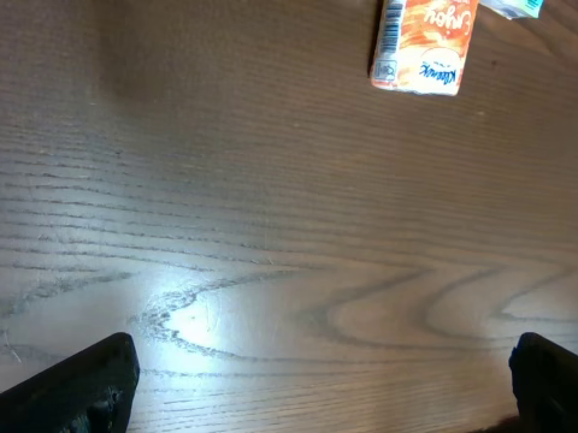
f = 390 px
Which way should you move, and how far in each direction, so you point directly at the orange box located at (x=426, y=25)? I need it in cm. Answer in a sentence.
It needs 6.1 cm right and 7.3 cm up.
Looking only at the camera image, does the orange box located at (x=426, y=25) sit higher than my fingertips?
Yes.
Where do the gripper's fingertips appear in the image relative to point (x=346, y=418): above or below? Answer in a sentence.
The gripper's fingertips appear above point (x=346, y=418) in the image.
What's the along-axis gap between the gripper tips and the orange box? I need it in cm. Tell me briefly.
Looks like 17.5 cm.
